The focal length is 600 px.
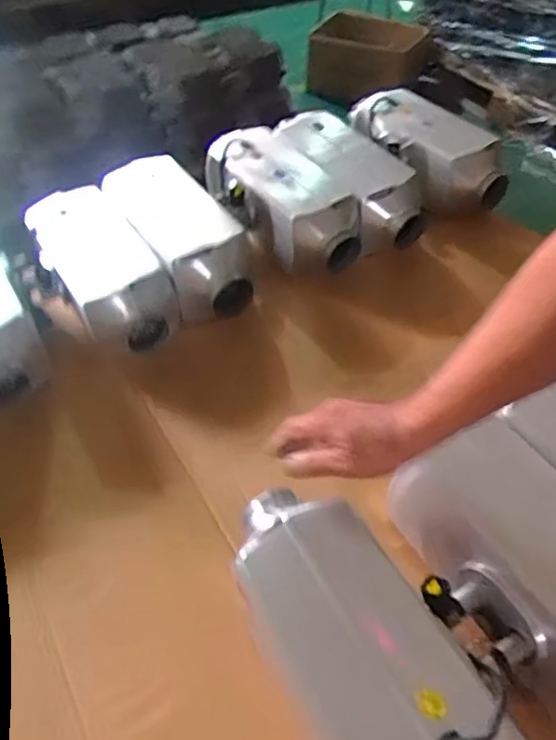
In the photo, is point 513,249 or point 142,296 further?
point 513,249

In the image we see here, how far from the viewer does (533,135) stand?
198.2cm

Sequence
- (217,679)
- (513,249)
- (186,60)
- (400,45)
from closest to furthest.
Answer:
(217,679) → (513,249) → (186,60) → (400,45)

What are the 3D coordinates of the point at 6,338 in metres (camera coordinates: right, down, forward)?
(-0.367, -0.043, 0.803)

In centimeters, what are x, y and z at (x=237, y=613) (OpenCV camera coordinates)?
(-4.5, 27.7, 67.3)

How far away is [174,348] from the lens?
938 mm

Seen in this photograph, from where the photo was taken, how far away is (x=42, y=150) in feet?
5.05

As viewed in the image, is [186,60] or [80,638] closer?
[80,638]

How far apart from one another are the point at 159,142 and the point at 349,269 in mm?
848

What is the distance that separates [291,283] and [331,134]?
1.157ft

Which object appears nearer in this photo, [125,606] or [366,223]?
[125,606]

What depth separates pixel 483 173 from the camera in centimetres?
112.3

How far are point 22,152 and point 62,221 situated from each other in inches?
25.20

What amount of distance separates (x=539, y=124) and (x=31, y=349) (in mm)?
1834

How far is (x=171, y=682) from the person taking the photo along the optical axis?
2.030 ft

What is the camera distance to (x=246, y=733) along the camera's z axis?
0.59m

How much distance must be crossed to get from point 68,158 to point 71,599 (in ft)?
4.22

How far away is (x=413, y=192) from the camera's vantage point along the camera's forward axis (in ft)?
3.46

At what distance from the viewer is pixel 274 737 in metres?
0.59

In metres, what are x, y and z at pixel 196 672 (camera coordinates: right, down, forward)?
(-0.086, 0.321, 0.628)

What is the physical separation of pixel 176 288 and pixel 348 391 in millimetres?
310

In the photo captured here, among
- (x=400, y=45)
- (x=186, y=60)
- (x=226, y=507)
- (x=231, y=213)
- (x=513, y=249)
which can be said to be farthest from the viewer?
(x=400, y=45)

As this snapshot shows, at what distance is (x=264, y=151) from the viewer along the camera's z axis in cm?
113.5
